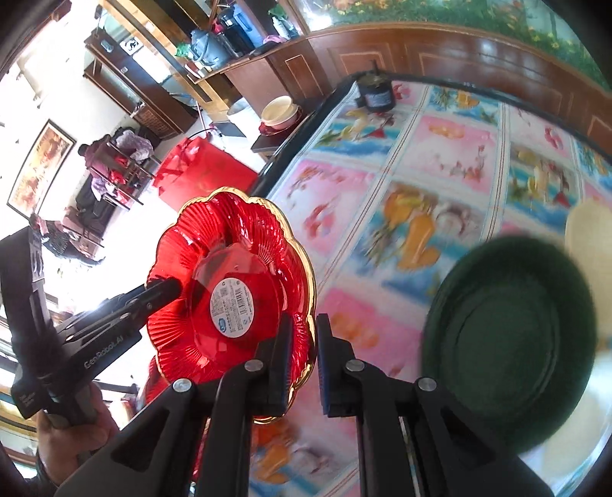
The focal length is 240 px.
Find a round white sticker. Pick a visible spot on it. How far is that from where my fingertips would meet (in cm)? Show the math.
Where the fingertips would meet: pixel (305, 323), depth ≈ 12.9 cm
Round white sticker: pixel (232, 311), depth ≈ 15.9 cm
Forward = object depth − fingertip depth = 15.9 − 12.9 = 3.0 cm
Right of the fingertips ≈ -5.1 cm
Down from the fingertips ≈ 0.1 cm
Straight-line distance = √(forward² + right² + down²) = √(3.0² + (-5.1)² + 0.1²) = 5.9 cm
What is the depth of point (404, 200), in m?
0.24
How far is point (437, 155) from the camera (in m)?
0.25
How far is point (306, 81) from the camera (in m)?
1.04
